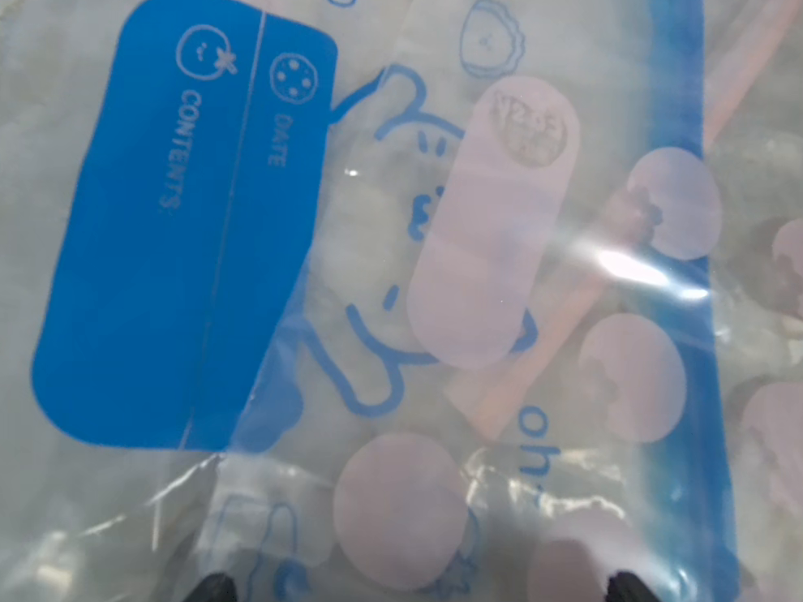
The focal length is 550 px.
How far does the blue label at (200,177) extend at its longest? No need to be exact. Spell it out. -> Ten centimetres.
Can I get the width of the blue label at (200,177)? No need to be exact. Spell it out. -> Five centimetres.
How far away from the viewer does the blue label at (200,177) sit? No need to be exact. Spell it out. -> Twelve centimetres.
